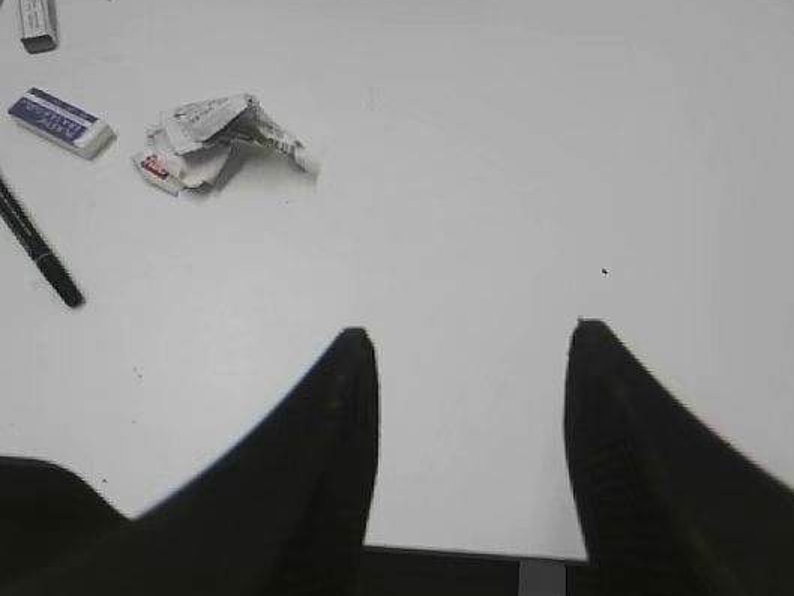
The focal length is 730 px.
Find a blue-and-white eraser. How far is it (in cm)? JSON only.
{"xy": [48, 116], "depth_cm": 37.4}
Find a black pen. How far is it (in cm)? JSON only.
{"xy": [38, 251], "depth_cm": 34.0}
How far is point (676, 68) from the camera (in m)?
0.438
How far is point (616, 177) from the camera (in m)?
0.395
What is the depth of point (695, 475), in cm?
7.6
